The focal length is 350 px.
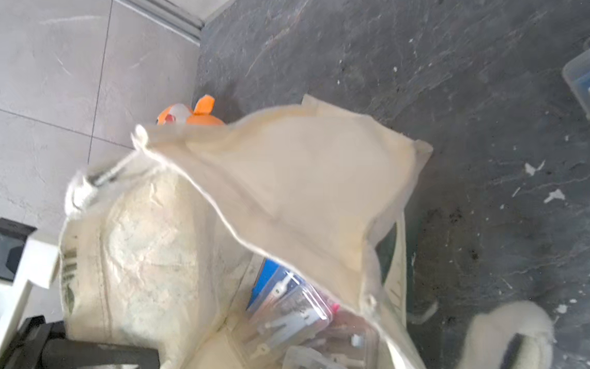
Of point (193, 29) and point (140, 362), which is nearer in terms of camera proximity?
point (140, 362)

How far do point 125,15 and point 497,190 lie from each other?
74.0 cm

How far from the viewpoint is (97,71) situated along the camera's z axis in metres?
0.68

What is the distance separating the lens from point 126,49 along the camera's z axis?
718 mm

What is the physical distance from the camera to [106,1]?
698 mm

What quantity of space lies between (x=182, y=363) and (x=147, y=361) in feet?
0.13

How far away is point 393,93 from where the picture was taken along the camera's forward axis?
0.39 meters

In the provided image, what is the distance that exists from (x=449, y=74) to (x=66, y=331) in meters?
0.38

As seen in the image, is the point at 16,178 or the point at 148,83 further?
the point at 148,83

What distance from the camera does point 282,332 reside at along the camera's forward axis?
30.4 centimetres

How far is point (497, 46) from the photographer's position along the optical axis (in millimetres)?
334

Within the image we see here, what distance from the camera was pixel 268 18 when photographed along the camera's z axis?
59.6 centimetres

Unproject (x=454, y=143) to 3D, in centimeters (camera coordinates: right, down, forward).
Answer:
(13.7, -3.1, 33.8)

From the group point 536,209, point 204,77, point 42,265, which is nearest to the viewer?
point 42,265

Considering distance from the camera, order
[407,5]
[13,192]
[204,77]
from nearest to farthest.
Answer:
[407,5] → [13,192] → [204,77]

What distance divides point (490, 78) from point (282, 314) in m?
0.26

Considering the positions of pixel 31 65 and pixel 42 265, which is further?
pixel 31 65

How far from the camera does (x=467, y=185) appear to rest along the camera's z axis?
0.32 metres

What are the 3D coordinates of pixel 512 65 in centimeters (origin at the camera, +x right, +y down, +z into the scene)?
(17.0, -8.5, 32.1)

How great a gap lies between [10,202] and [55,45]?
0.952ft

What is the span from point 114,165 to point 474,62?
0.31m

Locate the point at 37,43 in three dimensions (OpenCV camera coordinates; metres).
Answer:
(-0.481, -0.244, 0.614)

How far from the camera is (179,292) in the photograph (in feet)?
0.79
